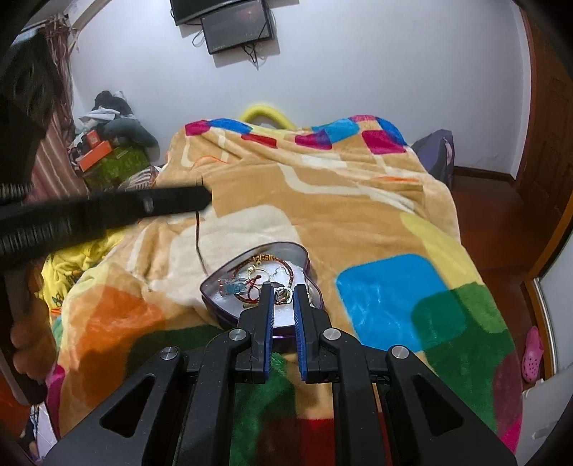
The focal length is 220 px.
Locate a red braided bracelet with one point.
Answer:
(287, 266)

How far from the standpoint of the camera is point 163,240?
0.949 feet

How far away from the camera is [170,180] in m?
0.551

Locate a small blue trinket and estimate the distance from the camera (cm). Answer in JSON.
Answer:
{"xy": [233, 287], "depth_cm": 18.7}

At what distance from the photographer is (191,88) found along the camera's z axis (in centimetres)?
115.4

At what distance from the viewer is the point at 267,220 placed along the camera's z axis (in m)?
0.283

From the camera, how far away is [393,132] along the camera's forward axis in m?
0.534

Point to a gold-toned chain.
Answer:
(266, 257)

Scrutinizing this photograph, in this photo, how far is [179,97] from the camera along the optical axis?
120.6 cm

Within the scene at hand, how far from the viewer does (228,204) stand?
312 millimetres

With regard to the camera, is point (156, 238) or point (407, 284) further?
point (156, 238)

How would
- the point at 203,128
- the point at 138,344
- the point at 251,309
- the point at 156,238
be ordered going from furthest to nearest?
the point at 203,128 > the point at 156,238 > the point at 138,344 > the point at 251,309

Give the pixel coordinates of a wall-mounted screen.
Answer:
(236, 30)

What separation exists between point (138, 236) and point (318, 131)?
0.600m

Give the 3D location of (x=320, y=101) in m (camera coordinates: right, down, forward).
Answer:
(0.248, -0.813, 1.134)

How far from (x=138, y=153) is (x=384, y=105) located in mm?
1825

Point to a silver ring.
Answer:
(282, 295)

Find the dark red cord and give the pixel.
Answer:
[197,239]

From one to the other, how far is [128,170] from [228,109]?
0.883 metres

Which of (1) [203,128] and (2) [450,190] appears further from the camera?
(2) [450,190]

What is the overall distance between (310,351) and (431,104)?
1553 millimetres

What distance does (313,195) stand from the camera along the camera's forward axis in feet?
0.975

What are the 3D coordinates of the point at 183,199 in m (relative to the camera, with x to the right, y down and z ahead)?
(-0.050, -0.019, 0.108)
